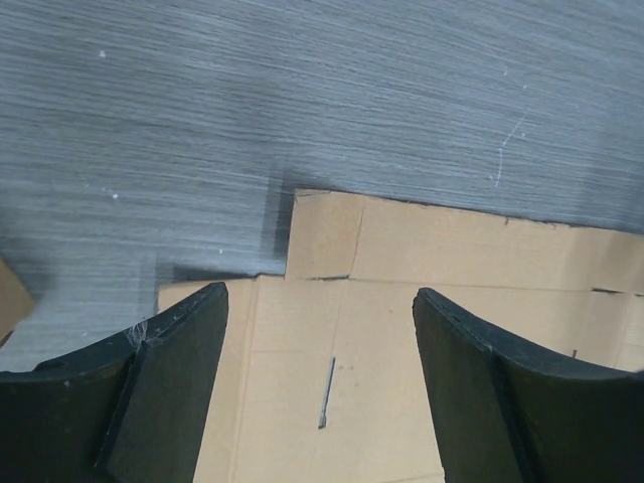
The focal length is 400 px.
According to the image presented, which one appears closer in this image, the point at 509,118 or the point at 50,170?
the point at 50,170

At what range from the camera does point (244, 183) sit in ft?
0.781

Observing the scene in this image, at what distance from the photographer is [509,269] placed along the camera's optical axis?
32.5cm

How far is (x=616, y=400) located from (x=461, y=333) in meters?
0.050

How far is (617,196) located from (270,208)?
31.6 centimetres

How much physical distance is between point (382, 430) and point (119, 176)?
271 mm

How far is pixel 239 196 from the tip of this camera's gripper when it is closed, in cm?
11.1

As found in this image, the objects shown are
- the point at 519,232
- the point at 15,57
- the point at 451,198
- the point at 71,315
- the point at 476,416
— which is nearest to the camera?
the point at 476,416

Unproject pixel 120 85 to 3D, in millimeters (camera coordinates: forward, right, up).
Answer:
(205, -106, 83)

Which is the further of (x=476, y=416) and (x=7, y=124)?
(x=7, y=124)

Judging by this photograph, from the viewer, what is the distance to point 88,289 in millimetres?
222

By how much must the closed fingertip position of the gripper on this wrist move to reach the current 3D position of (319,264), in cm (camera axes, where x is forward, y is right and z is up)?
(11.8, 0.0, 0.3)

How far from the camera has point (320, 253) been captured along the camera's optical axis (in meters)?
0.266

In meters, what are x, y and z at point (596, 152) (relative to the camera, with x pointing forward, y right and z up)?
(0.329, 0.231, 0.077)

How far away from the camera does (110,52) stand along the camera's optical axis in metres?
0.200

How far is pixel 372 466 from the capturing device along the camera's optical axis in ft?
1.071

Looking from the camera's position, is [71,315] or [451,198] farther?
[451,198]

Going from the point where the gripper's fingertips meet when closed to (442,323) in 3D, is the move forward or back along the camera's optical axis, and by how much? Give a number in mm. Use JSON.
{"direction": "back", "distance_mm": 37}

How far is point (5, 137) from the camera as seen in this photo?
19.3 centimetres

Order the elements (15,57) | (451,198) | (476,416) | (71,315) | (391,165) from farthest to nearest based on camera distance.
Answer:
(451,198) → (391,165) → (71,315) → (15,57) → (476,416)

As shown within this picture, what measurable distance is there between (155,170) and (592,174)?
345 mm

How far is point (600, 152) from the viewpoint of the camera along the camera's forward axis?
1.086 feet

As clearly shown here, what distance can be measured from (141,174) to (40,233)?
0.199 feet

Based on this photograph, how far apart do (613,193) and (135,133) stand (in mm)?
386

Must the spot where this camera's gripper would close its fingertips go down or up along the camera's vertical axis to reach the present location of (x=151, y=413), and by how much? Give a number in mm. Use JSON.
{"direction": "down", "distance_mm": 20}

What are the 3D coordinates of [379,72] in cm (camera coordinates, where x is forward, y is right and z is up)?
(25.0, 3.7, 10.9)

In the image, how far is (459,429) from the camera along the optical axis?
0.100 m
